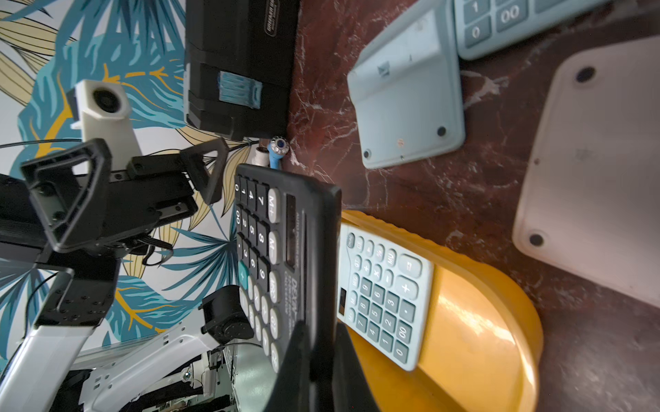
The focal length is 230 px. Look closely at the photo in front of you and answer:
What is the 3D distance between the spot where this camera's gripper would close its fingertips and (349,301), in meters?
0.202

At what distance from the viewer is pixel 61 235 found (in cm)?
18.9

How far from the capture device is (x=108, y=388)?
0.363 metres

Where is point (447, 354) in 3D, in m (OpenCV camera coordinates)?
(0.111, 0.128, 0.209)

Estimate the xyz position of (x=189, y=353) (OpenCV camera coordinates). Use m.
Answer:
(-0.236, 0.246, 0.405)

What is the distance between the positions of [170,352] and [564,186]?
0.533 meters

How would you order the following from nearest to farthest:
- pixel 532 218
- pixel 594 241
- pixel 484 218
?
1. pixel 594 241
2. pixel 532 218
3. pixel 484 218

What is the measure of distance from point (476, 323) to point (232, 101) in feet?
1.476

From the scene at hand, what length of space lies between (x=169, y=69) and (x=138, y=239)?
1.574ft

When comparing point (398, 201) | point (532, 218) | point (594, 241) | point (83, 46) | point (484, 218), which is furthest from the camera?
point (83, 46)

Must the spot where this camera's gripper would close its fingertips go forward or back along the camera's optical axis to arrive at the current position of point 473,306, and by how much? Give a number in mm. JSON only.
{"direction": "forward", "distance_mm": 96}

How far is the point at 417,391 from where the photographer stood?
22.6 cm

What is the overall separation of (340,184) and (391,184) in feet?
0.316

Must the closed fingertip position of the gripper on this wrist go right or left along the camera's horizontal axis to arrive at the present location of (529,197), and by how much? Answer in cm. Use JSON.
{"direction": "right", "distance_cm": 13.9}

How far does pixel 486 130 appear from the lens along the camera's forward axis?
0.189m

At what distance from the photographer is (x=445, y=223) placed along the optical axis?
0.217 m

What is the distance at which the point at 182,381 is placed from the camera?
45.18 inches

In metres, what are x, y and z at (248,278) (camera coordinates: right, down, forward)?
(-0.053, 0.049, 0.161)

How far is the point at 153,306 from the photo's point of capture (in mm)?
660

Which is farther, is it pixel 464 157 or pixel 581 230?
pixel 464 157

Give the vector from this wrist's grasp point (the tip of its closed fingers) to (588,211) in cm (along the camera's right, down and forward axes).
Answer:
(15.0, -4.6, 3.6)

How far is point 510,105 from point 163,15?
2.308 feet

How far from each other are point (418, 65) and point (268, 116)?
325mm

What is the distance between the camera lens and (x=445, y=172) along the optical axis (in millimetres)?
217

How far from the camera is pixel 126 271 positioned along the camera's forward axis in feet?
1.982

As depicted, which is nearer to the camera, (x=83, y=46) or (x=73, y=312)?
(x=73, y=312)

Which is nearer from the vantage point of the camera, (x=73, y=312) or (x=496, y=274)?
(x=496, y=274)
